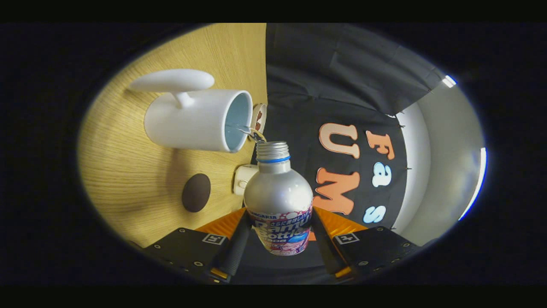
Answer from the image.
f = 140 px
The bottle located at <278, 195> and the white ceramic cup located at <190, 116> sit about 9.5 centimetres from each other.
The bottle located at <278, 195> has a width of 5.9 centimetres.
The camera is separated from the white ceramic cup located at <190, 116> by 8.5 centimetres.
